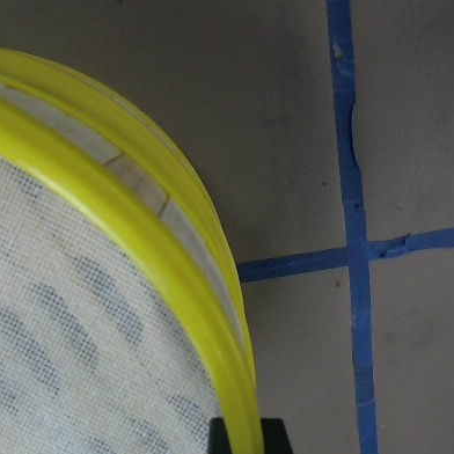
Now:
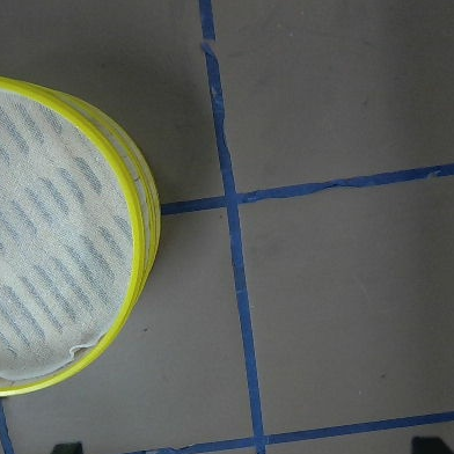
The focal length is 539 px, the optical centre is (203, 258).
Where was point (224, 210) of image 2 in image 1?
[344, 271]
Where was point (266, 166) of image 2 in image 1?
[426, 192]
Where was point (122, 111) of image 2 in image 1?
[158, 95]
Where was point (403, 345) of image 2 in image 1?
out of view
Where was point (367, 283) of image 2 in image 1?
out of view
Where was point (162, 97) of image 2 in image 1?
[237, 66]
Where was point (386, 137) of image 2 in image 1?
out of view
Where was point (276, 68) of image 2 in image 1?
out of view
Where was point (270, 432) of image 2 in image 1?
out of view
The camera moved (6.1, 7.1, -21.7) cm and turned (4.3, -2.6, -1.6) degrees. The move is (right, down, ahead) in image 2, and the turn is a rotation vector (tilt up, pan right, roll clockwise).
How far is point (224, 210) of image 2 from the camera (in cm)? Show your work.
In image 1: (344, 271)
Lens distortion: small
Without the rotation = (344, 271) rotated by (-4.3, 2.6, 1.6) degrees = (370, 316)
Parallax in x = 370 − 224 = 146 px
Pixels from centre = 370 − 203 = 167 px
Depth = (focal length × move right − pixels from centre × move ahead) / parallax = (539 × 6.1 − 167 × (-21.7)) / 146 = (3287.9 − (-3623.9)) / 146 = 6911.8 / 146 = 47.3 cm
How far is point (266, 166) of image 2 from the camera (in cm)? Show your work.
In image 1: (426, 192)
Lens distortion: small
Without the rotation = (426, 192) rotated by (-4.3, 2.6, 1.6) degrees = (455, 239)
Parallax in x = 455 − 266 = 189 px
Pixels from centre = 455 − 203 = 252 px
Depth = (focal length × move right − pixels from centre × move ahead) / parallax = (539 × 6.1 − 252 × (-21.7)) / 189 = (3287.9 − (-5468.4)) / 189 = 8756.3 / 189 = 46.3 cm
